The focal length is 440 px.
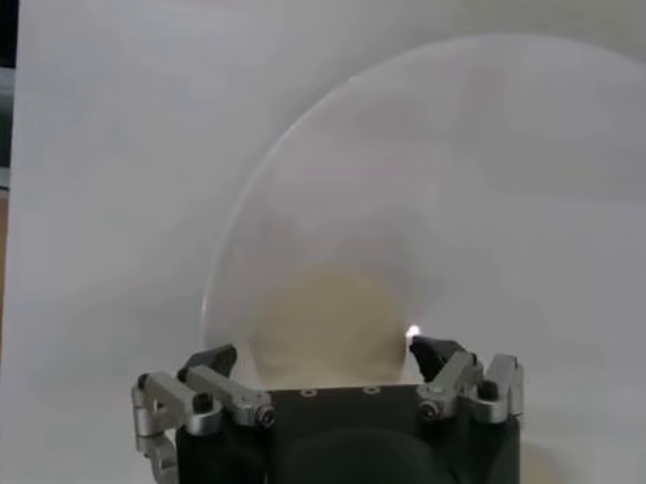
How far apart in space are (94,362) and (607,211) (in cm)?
29.7

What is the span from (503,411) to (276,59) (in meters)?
0.197

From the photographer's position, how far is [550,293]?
249mm

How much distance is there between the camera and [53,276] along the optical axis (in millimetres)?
226

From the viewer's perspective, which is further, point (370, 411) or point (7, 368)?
point (7, 368)

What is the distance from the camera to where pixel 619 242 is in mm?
251

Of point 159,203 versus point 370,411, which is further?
point 159,203

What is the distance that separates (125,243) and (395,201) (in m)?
0.148

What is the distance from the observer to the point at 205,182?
0.762 ft

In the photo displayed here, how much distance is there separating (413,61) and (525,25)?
74mm

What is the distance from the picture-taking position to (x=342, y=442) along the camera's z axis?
12.9 cm

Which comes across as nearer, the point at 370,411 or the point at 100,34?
the point at 370,411

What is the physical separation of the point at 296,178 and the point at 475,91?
105mm

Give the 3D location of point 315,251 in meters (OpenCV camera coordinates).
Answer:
(-0.005, 0.005, 0.233)

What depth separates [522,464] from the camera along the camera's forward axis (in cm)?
25.1

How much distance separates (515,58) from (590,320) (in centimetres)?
15.1

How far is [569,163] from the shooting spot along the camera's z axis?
246mm

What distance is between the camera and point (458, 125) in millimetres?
236

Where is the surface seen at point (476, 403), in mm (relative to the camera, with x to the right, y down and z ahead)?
(52, 55, 149)

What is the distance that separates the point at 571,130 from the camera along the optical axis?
243mm

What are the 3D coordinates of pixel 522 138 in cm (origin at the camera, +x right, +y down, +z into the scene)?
(10.8, -5.6, 24.1)
